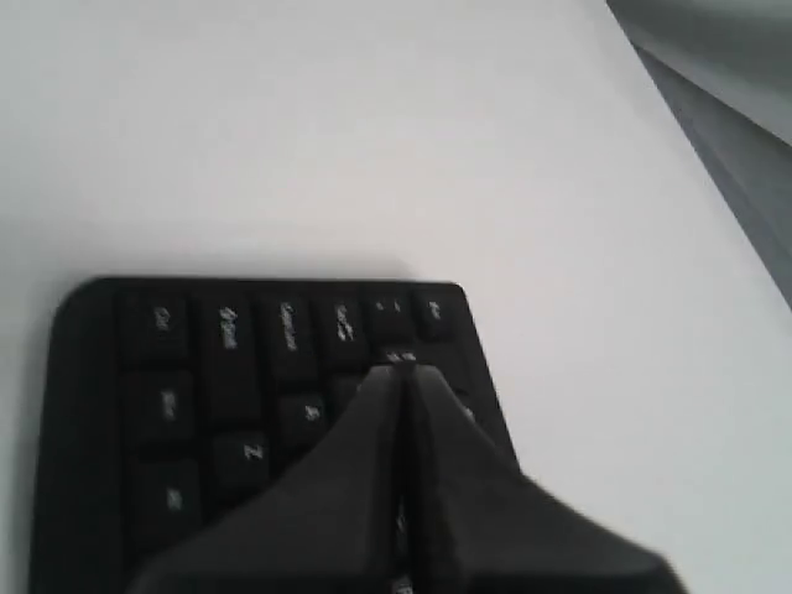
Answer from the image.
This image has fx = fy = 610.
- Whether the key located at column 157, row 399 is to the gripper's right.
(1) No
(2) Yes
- 1
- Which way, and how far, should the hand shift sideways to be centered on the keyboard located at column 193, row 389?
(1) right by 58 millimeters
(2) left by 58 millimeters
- 2
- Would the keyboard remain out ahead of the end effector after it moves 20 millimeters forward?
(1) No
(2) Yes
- 2
